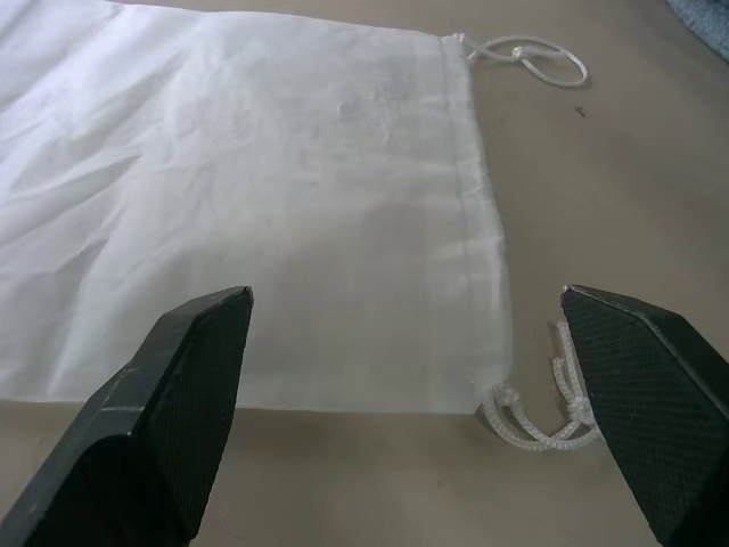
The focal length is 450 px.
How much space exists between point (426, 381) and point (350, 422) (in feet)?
0.093

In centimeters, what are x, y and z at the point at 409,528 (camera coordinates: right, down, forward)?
(1.2, 6.7, 11.8)

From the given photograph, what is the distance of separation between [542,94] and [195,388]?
250 millimetres

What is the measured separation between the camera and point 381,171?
0.622 ft

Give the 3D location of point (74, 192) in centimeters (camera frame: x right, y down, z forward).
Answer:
(-10.5, -3.0, 16.0)

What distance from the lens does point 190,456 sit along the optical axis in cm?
6.7

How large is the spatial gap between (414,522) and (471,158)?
0.152 meters

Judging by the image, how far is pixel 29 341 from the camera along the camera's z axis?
12.6cm

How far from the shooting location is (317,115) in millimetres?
203

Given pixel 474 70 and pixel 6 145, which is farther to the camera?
pixel 474 70

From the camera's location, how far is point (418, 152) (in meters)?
0.201

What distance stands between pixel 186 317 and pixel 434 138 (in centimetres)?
16.4

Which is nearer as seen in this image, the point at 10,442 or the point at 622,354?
the point at 622,354

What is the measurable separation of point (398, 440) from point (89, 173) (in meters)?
0.146

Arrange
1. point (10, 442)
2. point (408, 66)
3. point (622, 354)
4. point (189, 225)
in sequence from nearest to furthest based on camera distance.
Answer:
1. point (622, 354)
2. point (10, 442)
3. point (189, 225)
4. point (408, 66)

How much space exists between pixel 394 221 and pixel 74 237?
0.369 ft

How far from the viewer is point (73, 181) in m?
0.162

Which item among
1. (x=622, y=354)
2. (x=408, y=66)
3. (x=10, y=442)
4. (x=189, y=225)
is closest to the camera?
(x=622, y=354)

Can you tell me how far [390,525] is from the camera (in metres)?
0.116

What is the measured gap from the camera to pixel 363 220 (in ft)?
0.566

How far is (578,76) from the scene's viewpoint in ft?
0.874

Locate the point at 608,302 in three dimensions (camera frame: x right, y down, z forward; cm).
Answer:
(4.6, 0.5, 8.4)

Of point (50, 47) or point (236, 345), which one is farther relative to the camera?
point (50, 47)
